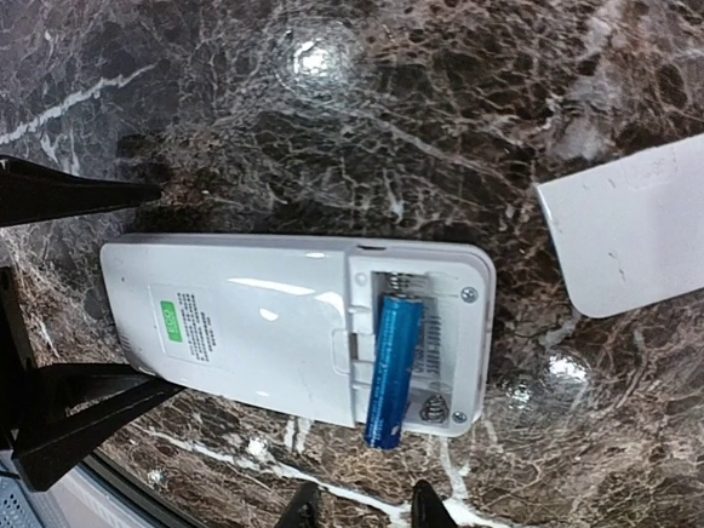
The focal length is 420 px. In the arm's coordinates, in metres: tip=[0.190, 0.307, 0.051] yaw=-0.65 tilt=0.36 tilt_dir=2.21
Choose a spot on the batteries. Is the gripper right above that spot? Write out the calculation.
Batteries: at (389, 369)
Where the gripper would land: (384, 457)
Error right in the picture ~ 0.000 m
Error up in the picture ~ 0.025 m
Picture right, in the arm's axes = (cos(yaw), sin(yaw)) = (cos(-0.65), sin(-0.65)) = (0.796, -0.605)
Picture up, in the arm's axes = (-sin(yaw), cos(yaw)) = (0.605, 0.796)
Move = error right * picture right + error up * picture up = 0.000 * (0.796, -0.605) + 0.025 * (0.605, 0.796) = (0.015, 0.020) m
Goal = tip + move = (0.190, 0.307) + (0.015, 0.020) = (0.205, 0.327) m
Length of the move = sqrt(0.015**2 + 0.020**2) = 0.025 m
Lined up (within 0.02 m)? 0.025 >= 0.02, so no
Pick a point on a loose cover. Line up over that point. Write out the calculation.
Loose cover: at (651, 221)
Where the gripper would land: (384, 457)
Error right in the picture ~ 0.059 m
Error up in the picture ~ 0.068 m
Picture right, in the arm's axes = (cos(yaw), sin(yaw)) = (cos(-0.65), sin(-0.65)) = (0.796, -0.605)
Picture up, in the arm's axes = (-sin(yaw), cos(yaw)) = (0.605, 0.796)
Move = error right * picture right + error up * picture up = 0.059 * (0.796, -0.605) + 0.068 * (0.605, 0.796) = (0.088, 0.018) m
Goal = tip + move = (0.190, 0.307) + (0.088, 0.018) = (0.278, 0.325) m
Length of the move = sqrt(0.088**2 + 0.018**2) = 0.090 m
Lined up before the move (within 0.02 m)? 0.090 >= 0.02, so no
